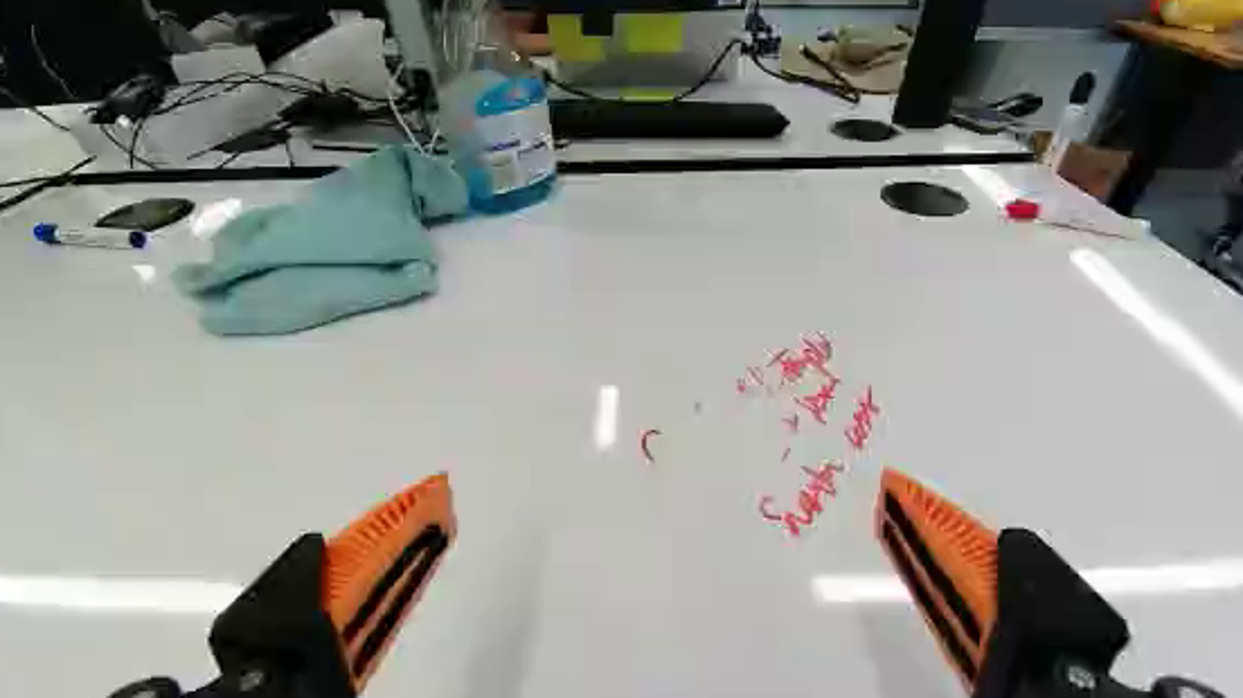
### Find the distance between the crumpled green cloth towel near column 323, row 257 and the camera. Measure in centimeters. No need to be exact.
42 cm

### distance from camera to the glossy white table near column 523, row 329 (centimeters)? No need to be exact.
40 cm

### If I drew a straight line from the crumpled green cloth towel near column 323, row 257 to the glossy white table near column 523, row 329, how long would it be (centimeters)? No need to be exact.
18 cm

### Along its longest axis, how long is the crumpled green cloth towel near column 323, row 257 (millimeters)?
238 mm

